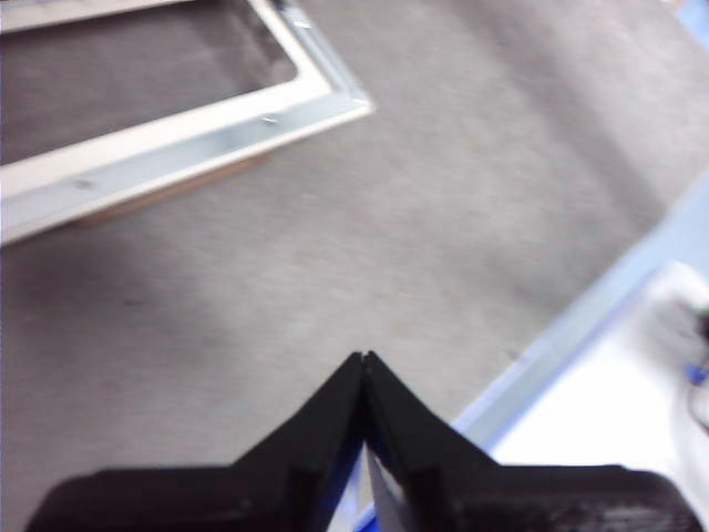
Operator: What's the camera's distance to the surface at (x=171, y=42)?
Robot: about 39.4 centimeters
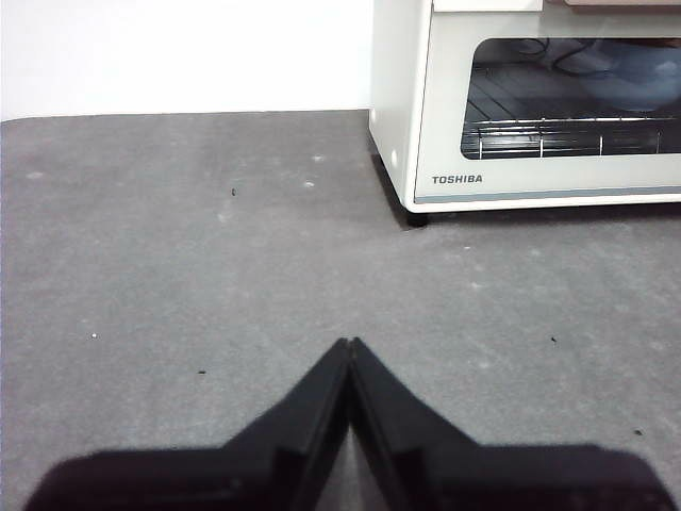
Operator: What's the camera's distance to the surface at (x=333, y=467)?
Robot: about 10.1 centimeters
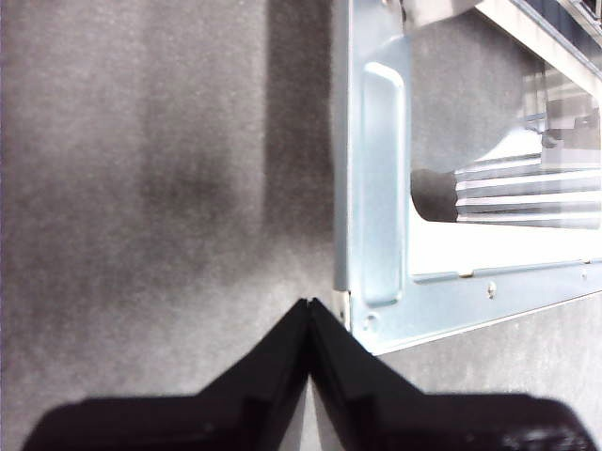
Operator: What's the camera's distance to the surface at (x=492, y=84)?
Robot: about 27.6 centimeters
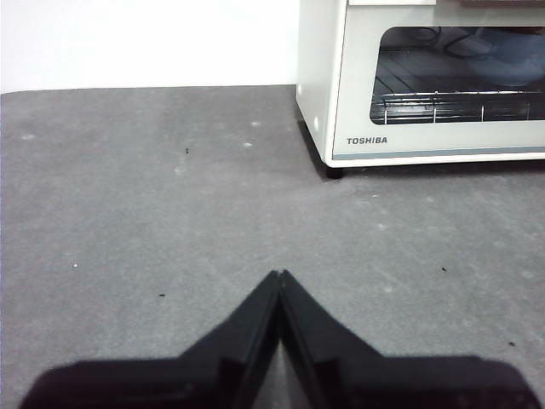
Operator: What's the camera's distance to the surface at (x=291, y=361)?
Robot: about 10.3 centimeters
